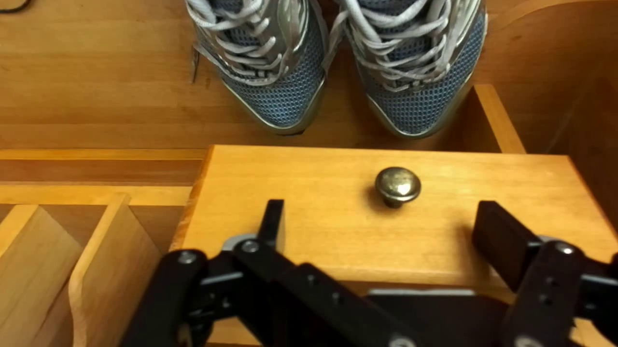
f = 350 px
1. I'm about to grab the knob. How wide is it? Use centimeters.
approximately 1.9 cm
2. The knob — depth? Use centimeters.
approximately 16.0 cm
